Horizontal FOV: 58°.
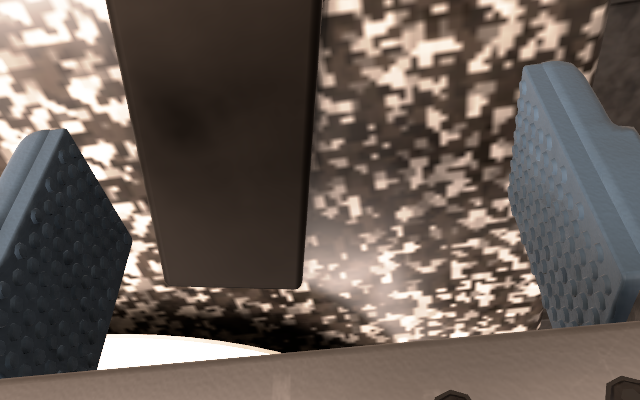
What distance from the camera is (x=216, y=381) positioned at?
0.067 meters

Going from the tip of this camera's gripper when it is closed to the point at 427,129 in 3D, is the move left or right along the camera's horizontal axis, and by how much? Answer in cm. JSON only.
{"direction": "right", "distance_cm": 3.6}

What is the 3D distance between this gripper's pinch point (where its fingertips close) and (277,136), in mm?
30

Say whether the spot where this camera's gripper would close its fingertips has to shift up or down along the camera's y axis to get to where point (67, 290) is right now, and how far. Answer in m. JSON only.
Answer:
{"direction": "down", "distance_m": 0.026}

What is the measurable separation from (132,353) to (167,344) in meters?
0.017

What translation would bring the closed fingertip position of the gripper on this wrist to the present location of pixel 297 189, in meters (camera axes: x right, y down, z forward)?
(-0.003, 0.005, 0.042)

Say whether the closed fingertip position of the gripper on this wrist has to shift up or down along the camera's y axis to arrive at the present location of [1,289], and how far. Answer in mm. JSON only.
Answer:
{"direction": "down", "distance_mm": 23}

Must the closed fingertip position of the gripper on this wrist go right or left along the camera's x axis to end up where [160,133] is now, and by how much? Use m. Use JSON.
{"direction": "left", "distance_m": 0.039}

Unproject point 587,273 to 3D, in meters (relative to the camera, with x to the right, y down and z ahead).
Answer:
(0.041, 0.011, 0.088)

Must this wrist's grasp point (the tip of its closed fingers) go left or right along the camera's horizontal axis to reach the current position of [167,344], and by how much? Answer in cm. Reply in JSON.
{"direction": "left", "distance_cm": 5.3}

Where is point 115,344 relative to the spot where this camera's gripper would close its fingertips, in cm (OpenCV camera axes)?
(-7.3, 6.3, 8.6)

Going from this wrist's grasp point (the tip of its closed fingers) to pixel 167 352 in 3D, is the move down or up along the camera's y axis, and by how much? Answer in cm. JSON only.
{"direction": "down", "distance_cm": 6.7}

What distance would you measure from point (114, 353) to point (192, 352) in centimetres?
3.0

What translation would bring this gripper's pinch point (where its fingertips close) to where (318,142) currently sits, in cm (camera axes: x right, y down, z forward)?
(0.4, -0.9, 3.9)

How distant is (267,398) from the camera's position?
0.065m

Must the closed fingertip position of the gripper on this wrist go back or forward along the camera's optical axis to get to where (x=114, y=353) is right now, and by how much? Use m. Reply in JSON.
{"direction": "forward", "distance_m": 0.091}

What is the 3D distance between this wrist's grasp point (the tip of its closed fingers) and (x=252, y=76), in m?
0.029

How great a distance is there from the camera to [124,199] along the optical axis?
186 millimetres

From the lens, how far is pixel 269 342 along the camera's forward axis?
0.250 m
